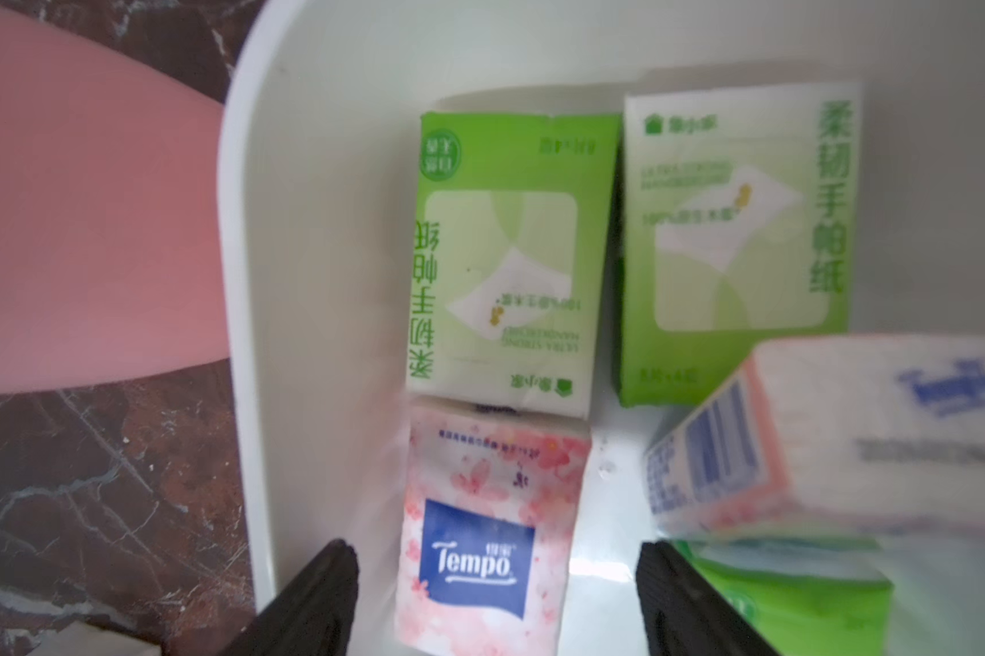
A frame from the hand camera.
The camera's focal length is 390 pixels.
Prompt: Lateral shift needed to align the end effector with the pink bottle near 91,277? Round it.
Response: 3 inches left.

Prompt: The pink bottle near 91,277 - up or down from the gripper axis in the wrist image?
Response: Up.

